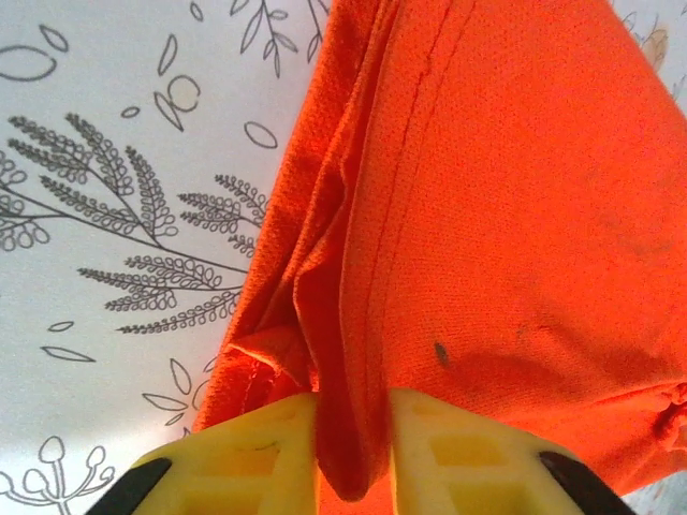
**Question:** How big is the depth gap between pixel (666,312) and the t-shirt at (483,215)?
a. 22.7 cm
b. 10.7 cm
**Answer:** b

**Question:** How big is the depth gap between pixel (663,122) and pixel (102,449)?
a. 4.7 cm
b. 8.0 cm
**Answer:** b

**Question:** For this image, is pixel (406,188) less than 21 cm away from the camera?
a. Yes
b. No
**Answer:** a

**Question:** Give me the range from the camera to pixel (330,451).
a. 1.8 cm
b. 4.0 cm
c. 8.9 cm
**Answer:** c

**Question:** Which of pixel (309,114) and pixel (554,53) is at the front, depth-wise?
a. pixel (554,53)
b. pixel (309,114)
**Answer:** b

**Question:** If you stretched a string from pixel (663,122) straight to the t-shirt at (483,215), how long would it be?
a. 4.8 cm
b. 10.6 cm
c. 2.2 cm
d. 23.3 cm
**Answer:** b

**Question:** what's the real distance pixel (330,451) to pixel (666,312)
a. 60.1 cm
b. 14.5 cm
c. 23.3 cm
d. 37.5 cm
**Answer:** c

